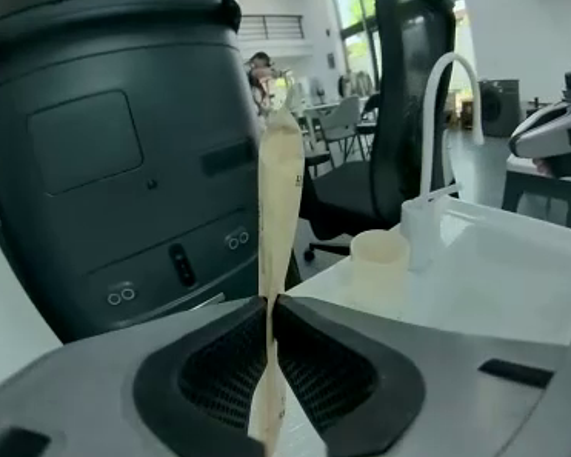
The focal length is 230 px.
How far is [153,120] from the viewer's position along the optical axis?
29.0 cm

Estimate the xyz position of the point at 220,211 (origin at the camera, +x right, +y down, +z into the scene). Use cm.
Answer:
(-11.7, -2.9, 41.3)

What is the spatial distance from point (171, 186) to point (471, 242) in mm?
582

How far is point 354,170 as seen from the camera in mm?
937

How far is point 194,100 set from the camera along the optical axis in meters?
0.324

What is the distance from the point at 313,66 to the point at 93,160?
6.744 meters

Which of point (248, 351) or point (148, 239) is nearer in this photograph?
point (248, 351)

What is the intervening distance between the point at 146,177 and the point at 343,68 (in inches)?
244.35

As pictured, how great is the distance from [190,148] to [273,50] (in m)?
6.235

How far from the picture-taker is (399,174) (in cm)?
53.8

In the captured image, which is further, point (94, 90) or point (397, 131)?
point (397, 131)

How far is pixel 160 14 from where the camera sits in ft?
0.765

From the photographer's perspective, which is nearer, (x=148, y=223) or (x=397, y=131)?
(x=148, y=223)

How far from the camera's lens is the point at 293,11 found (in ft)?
14.956

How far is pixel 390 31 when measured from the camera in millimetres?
329

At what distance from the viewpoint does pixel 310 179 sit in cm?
65.3

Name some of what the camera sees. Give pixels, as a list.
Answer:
- thin beige sachet (276, 196)

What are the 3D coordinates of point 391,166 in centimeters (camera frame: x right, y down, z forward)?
(25.9, -14.1, 52.9)
